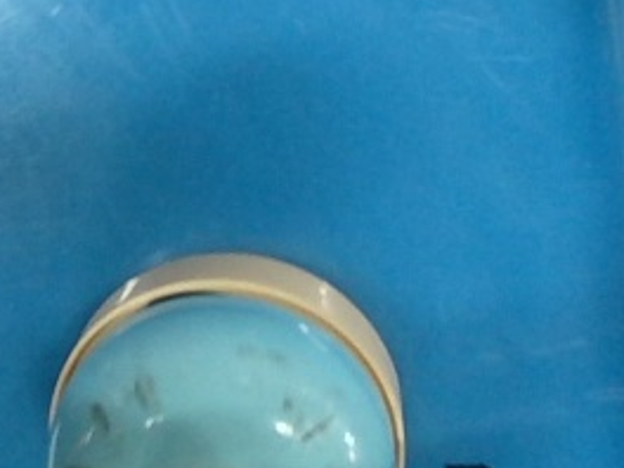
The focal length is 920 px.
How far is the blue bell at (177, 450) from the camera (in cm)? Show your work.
True span ≈ 5.9 cm
Opposite edges: (48, 450), (405, 450)
Span in the image = 405 - 48 = 357 px
Depth = focal length * true span / span in the image = 920 * 5.9 / 357 = 15.2 cm
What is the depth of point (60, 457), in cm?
14.9
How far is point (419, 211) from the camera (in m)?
0.163
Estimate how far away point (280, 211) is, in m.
0.166
